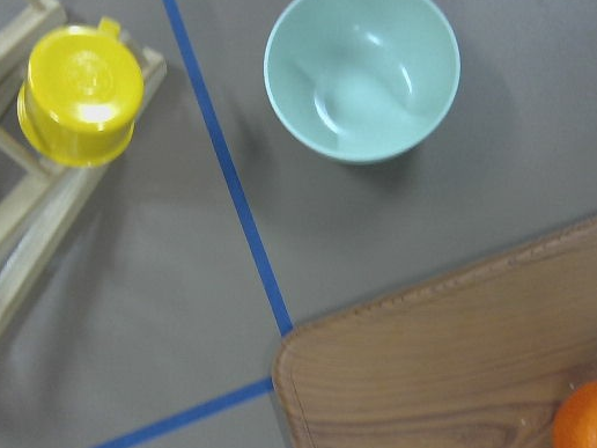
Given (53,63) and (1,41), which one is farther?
(1,41)

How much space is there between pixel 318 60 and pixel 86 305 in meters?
0.258

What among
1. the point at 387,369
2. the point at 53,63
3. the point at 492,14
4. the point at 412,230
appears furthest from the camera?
the point at 492,14

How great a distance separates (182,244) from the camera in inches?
16.48

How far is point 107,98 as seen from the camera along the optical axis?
340 millimetres

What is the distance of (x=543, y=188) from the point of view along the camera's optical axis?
39.9 cm

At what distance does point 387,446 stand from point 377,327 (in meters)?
0.080

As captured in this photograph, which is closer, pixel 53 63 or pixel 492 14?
pixel 53 63

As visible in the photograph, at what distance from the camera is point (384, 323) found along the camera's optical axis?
0.381 m

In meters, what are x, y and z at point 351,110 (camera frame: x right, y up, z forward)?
(0.041, 0.089, 0.421)

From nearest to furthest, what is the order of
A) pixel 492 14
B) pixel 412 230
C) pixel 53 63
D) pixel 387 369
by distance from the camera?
pixel 53 63, pixel 387 369, pixel 412 230, pixel 492 14

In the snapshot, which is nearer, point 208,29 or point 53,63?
point 53,63

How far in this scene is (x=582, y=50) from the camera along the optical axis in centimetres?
41.6

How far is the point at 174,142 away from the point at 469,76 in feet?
0.791

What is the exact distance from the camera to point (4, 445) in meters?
0.400

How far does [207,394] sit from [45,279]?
6.11 inches

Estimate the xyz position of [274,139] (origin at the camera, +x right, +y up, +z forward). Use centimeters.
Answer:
(-1.9, 6.7, 42.9)

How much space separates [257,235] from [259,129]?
0.086m

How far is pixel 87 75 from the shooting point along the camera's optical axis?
33.8 cm

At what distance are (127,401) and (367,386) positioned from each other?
0.175 m

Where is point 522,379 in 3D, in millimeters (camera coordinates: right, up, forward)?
(154, -107, 365)

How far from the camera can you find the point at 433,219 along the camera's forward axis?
403 mm

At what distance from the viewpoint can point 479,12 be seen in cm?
43.3
